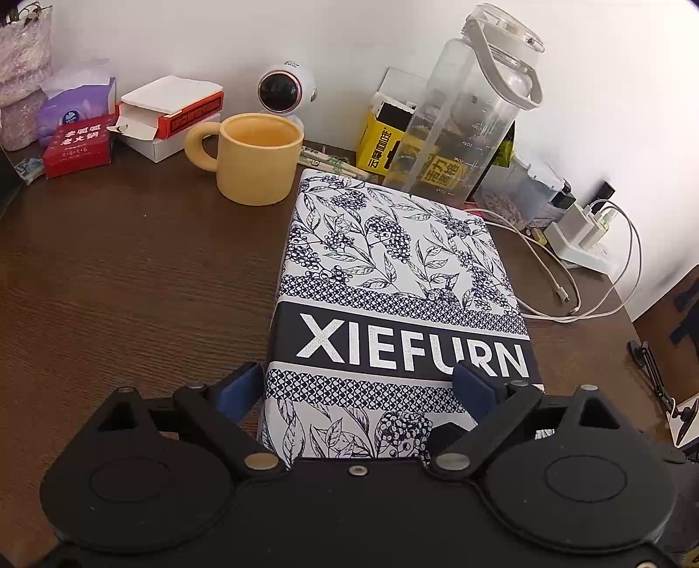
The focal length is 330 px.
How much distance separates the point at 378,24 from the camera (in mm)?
351

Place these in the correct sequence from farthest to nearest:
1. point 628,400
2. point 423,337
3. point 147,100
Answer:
point 628,400 → point 147,100 → point 423,337

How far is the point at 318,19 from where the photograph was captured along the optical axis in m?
0.342

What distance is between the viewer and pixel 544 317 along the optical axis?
0.386 metres

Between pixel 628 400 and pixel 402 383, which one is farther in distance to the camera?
pixel 628 400

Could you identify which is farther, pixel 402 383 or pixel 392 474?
pixel 402 383

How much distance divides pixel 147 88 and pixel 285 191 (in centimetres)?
27.9

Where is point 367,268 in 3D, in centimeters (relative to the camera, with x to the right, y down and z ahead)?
(0.5, -1.1, 17.5)

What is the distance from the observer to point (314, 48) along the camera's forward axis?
1.239ft

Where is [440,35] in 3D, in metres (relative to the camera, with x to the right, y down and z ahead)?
(0.119, -0.369, 0.361)

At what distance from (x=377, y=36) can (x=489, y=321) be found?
1.402 ft

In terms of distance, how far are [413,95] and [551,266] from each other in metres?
0.363

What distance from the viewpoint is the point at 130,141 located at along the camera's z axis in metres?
0.339

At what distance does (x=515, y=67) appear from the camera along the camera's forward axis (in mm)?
238

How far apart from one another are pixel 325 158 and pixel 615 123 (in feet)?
1.870

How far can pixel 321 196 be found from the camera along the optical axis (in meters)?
0.203

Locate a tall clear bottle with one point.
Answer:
(472, 109)

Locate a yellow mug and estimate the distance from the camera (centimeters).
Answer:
[257,157], 30.0 centimeters

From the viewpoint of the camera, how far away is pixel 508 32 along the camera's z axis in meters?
0.212

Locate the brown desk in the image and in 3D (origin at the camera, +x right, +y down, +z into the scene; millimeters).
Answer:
[131, 270], at (-208, -16, 247)

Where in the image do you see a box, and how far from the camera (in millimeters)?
(393, 270), 179 millimeters
